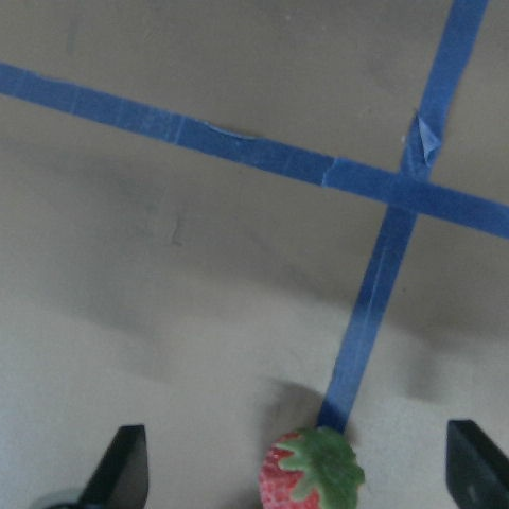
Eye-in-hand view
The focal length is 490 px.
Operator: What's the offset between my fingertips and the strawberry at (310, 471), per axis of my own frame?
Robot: Right by 0.4 cm, down by 0.4 cm, back by 1.5 cm.
